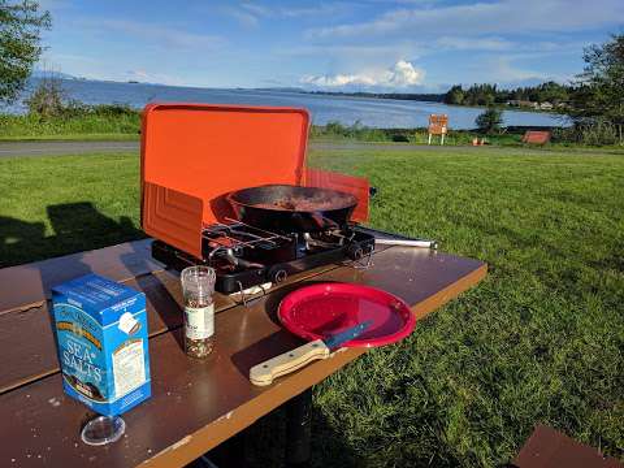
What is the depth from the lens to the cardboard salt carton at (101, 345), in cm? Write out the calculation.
Opposite edges: (101, 275), (101, 414)
True span across the view ≈ 29.4 cm
Apparent span = 414 − 275 = 139 px
Focal length ≈ 470 px
Depth = focal length × true span / apparent span = 470 × 29.4 / 139 = 99.4 cm
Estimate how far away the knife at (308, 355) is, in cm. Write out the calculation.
Opposite edges: (249, 381), (369, 326)
True span across the view ≈ 33.0 cm
Apparent span = √((369 − 249)² + (381 − 326)²) = 132 px
Depth = focal length × true span / apparent span = 470 × 33.0 / 132 = 117.5 cm
